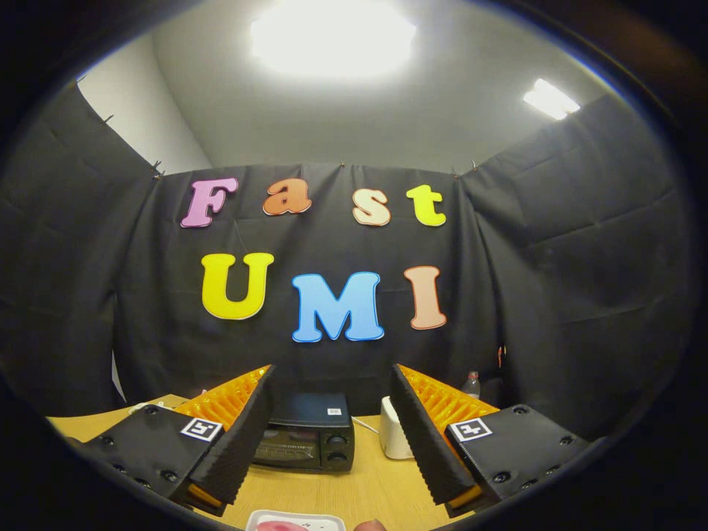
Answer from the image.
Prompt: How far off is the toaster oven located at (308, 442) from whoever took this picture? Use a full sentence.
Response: From where the picture was taken, the toaster oven located at (308, 442) is about 13.3 in away.

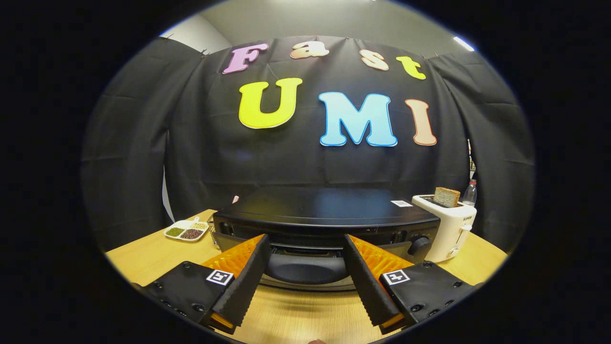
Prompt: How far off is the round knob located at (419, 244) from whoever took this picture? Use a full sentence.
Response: From where the picture was taken, the round knob located at (419, 244) is about 6.0 in away.

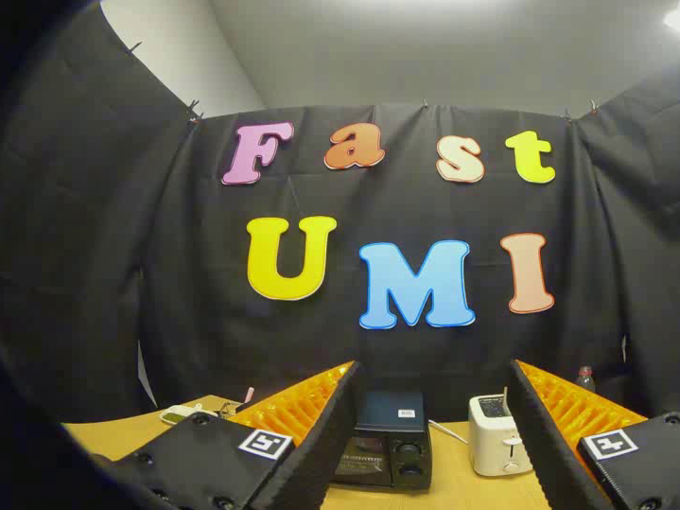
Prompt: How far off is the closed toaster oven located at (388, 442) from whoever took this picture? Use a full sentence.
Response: From where the picture was taken, the closed toaster oven located at (388, 442) is about 15.8 in away.

